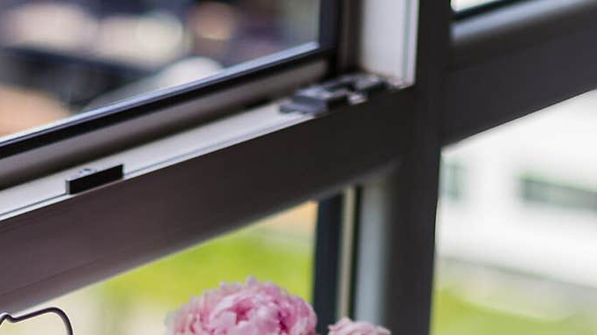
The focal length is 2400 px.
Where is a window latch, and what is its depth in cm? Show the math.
Pixel: (337, 93)
Edges: (280, 106), (400, 83)
Size in the image = √((400 - 280)² + (106 - 83)²) = 122 px
True size ≈ 8.5 cm
Depth = focal length × true size / size in the image = 2400 × 8.5 / 122 = 167.2 cm
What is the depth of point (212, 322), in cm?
145.7
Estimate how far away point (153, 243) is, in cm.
155.3
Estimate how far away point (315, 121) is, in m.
1.646
